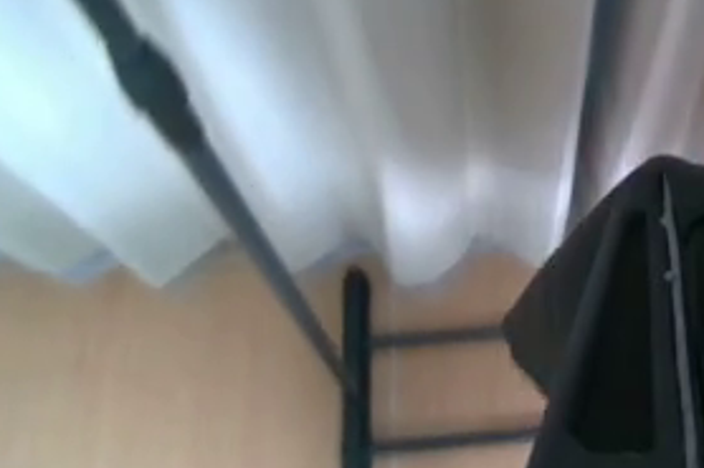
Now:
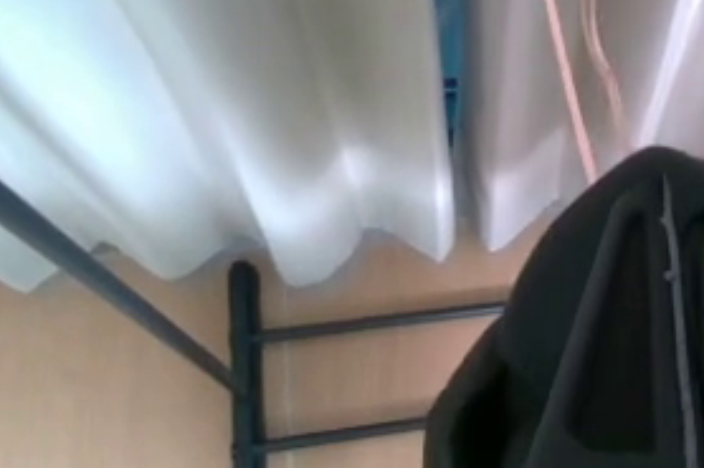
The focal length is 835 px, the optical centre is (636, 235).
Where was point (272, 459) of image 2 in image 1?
[377, 462]
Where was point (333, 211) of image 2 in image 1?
[452, 213]
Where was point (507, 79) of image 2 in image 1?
[650, 88]
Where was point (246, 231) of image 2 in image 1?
[365, 232]
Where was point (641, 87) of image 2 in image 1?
out of view
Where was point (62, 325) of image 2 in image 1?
[185, 322]
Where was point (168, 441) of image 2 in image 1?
[280, 440]
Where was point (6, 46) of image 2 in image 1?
[193, 38]
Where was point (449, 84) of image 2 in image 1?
[589, 93]
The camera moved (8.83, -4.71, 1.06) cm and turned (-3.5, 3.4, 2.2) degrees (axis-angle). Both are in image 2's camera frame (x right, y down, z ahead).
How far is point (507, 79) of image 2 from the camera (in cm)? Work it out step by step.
In image 1: (650, 88)
Lens distortion: small
Corrected for the turn = (650, 88) rotated by (3.5, -3.4, -2.2) degrees = (594, 35)
Disparity in x = 594 - 507 = 87 px
Pixels from centre = 594 - 636 = -42 px
Depth = (focal length * move right - pixels from centre * move ahead) / disparity = (835 * 8.83 - (-42) * 1.06) / 87 = (7373.05 - (-44.52)) / 87 = 7417.57 / 87 = 85.3 cm
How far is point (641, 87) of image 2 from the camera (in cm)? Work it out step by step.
In image 1: out of view, so can't triangulate
Estimated depth: about 92.8 cm
